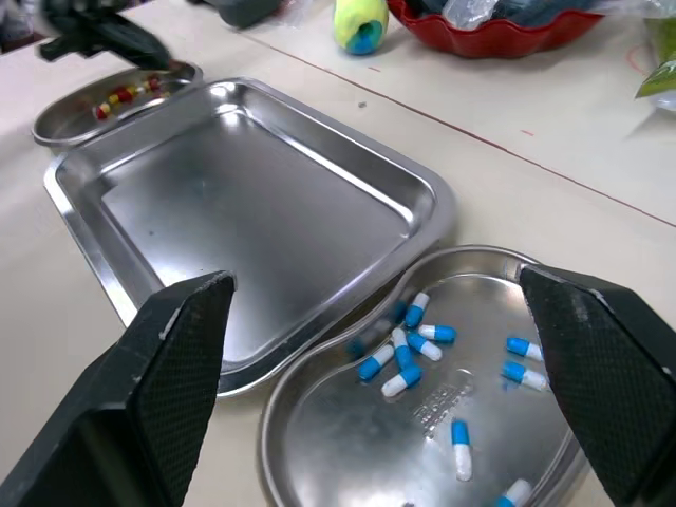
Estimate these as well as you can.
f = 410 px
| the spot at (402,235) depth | 0.28 meters. |
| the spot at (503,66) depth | 0.40 meters. |
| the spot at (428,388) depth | 0.20 meters. |
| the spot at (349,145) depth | 0.31 meters. |
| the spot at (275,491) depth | 0.16 meters. |
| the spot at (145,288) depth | 0.26 meters. |
